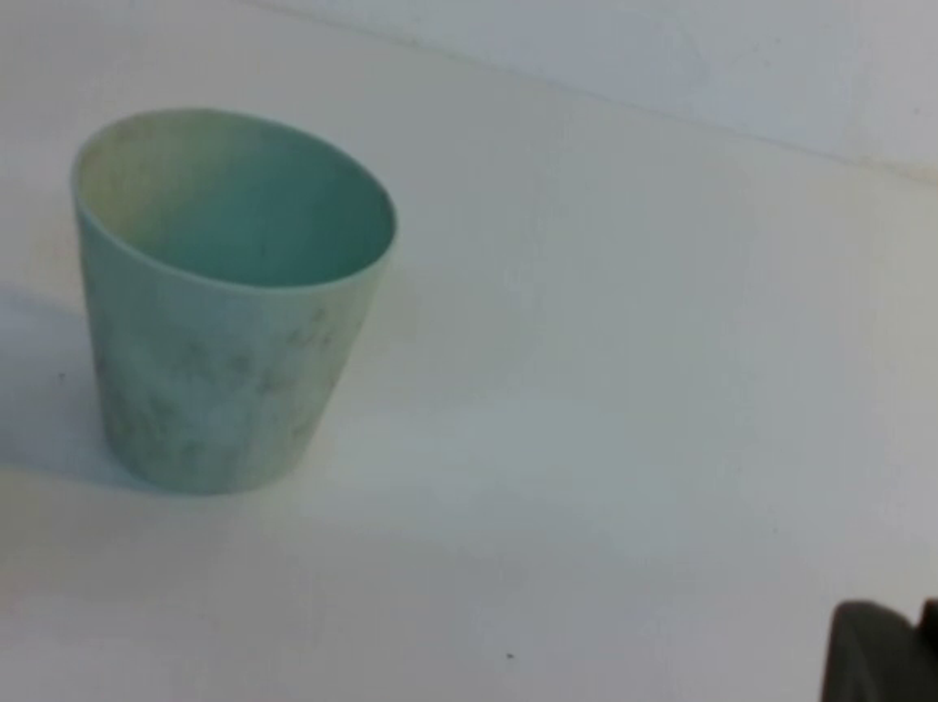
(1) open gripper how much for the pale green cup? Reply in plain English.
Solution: Looks like 7.3 cm.
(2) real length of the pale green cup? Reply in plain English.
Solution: It's about 10.6 cm long.
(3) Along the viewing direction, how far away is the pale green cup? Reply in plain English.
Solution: Roughly 22.3 cm.
